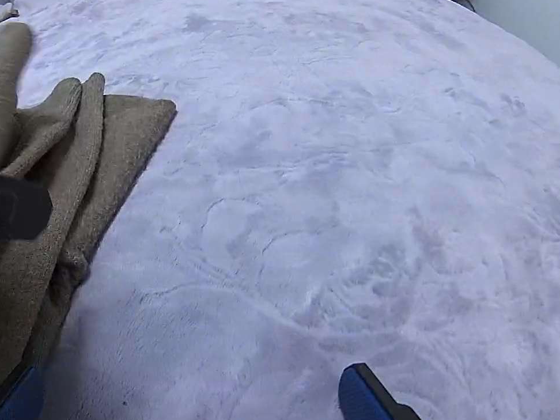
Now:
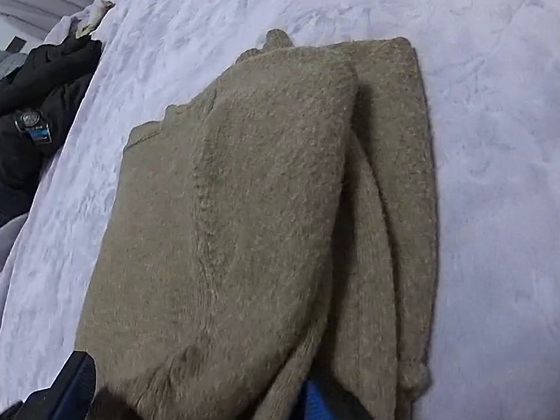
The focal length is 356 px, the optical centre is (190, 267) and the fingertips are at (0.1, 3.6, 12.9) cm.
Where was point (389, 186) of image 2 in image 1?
[106, 166]
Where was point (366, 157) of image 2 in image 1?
[99, 146]
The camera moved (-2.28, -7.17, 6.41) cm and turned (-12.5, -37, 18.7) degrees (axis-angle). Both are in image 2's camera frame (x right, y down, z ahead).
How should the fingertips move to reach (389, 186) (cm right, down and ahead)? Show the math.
Match in image 1: (106, 166)
Lens distortion: significant, but it mostly cancels in the depth
Corrected for the turn = (106, 166) rotated by (12.5, 37, -18.7) degrees = (298, 66)
Shift in y = 66 - 186 = -120 px
Pixels from centre = 66 - 267 = -201 px
Depth = (focal length * move down - pixels from centre * move ahead) / shift = (356 * (-7.17) - (-201) * 6.41) / (-120) = (-2552.52 - (-1288.41)) / (-120) = -1264.11 / (-120) = 10.5 cm
Right of the camera ~ 6.8 cm
Down from the camera ~ -2.7 cm
From the fingertips = (right, down, depth) - fingertips = (6.8, -2.7, 10.5) - (0.1, 3.6, 12.9) = (6.7, -6.3, -2.4) cm
Between the fingers? no
